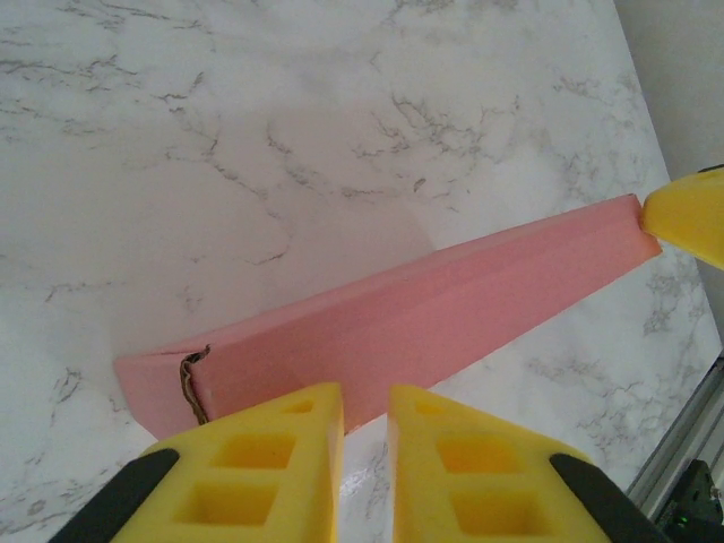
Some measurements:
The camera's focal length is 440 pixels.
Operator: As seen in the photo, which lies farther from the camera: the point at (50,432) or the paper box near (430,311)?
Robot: the point at (50,432)
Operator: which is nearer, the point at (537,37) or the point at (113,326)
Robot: the point at (113,326)
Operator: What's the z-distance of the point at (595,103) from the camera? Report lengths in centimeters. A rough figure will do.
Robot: about 46 cm
